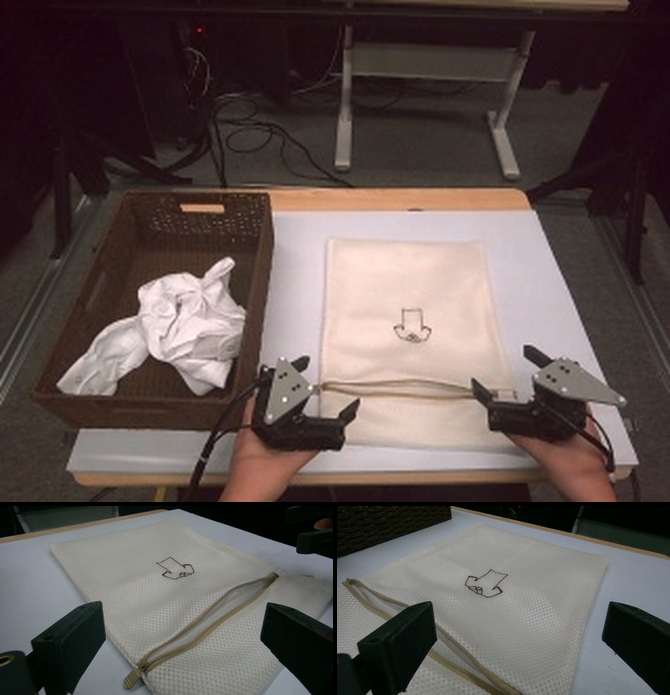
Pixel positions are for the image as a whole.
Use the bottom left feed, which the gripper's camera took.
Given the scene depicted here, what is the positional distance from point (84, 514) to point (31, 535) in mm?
1348

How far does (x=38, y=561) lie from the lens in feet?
0.948

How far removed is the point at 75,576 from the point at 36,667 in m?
0.236

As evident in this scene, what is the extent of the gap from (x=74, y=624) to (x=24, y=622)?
0.588 feet

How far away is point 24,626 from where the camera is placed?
0.190m

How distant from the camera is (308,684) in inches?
2.65

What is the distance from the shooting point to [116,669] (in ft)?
0.530

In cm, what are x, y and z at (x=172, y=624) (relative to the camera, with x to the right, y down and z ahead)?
(0.7, 2.7, 19.6)

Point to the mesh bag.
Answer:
(165, 604)

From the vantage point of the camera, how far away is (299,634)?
0.232 feet

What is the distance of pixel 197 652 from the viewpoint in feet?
0.575

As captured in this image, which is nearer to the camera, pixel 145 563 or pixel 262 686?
pixel 262 686

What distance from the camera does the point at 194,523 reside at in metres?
0.483

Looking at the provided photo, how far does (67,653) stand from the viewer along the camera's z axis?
6.2 centimetres

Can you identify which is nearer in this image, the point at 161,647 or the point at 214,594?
the point at 161,647

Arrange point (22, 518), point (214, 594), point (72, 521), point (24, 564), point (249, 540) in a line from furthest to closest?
point (72, 521), point (22, 518), point (249, 540), point (24, 564), point (214, 594)

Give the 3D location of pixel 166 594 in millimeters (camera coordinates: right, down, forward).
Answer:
(-1, -9, 238)

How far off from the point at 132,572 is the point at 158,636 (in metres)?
0.132
